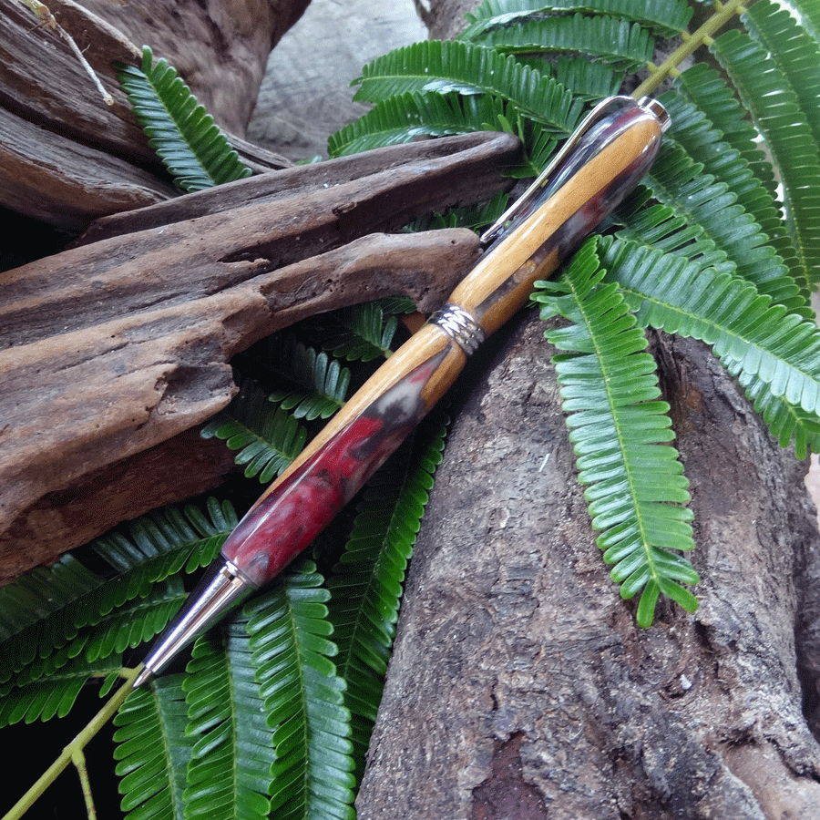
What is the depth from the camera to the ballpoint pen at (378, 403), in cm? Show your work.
Opposite edges: (661, 102), (133, 685)
Physical size parallel to the image plane ≈ 12.4 cm
Size in the image = √((661 - 133)² + (685 - 102)²) = 787 px
Focal length ≈ 1050 px
Depth = focal length · physical size / size in the image = 1050 · 12.4 / 787 = 16.5 cm
